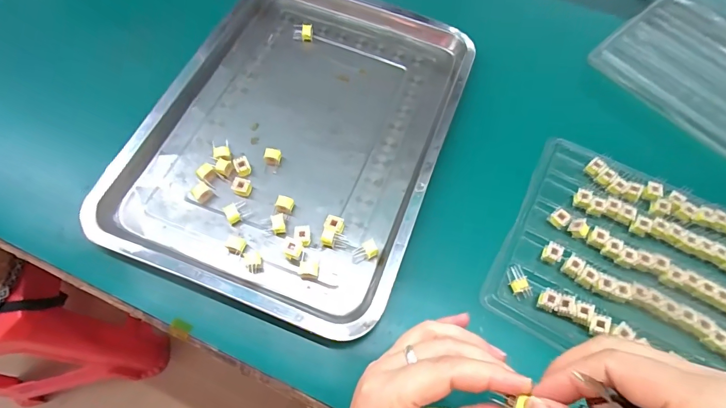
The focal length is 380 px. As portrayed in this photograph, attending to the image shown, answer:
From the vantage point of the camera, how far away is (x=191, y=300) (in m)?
0.323

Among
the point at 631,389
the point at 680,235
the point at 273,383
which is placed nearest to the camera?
the point at 631,389

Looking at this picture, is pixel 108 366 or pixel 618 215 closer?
pixel 618 215

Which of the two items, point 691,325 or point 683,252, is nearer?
point 691,325

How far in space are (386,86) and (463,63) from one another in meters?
0.094

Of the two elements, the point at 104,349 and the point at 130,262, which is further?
the point at 104,349

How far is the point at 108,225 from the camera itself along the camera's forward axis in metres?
0.353

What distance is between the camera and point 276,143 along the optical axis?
413 mm

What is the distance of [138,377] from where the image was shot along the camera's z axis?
0.934m

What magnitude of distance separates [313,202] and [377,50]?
218 millimetres

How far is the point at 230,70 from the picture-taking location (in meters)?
0.442

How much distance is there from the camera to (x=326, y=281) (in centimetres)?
34.7

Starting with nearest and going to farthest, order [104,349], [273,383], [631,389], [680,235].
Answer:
1. [631,389]
2. [273,383]
3. [680,235]
4. [104,349]

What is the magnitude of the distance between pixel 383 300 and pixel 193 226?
0.634ft

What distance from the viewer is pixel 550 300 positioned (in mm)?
330

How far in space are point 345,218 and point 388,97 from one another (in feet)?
0.520

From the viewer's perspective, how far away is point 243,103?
428 mm

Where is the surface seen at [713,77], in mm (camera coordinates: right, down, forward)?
(416, -150, 452)

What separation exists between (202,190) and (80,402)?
0.894 meters

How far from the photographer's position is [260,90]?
43.9 cm

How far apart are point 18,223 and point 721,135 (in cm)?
73.5

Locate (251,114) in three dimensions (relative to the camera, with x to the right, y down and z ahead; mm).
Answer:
(-124, -100, 423)

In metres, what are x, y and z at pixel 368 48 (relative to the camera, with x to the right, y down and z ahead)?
(0.007, -0.192, 0.471)
